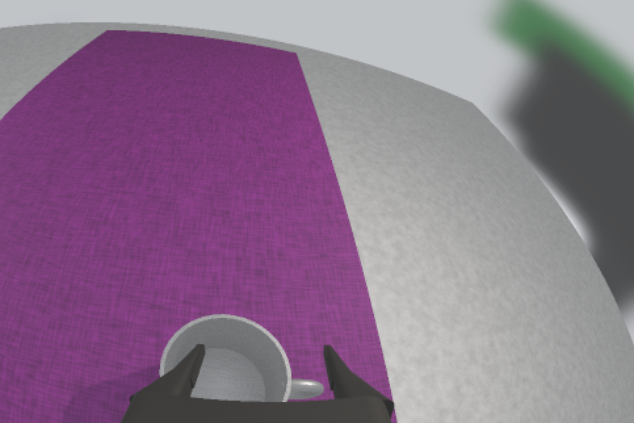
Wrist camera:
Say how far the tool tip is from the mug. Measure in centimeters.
roughly 14.6 cm
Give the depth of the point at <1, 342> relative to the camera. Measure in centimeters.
roughly 18.4 cm
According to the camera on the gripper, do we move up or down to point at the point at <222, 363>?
down
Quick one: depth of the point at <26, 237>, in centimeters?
roughly 27.5 cm
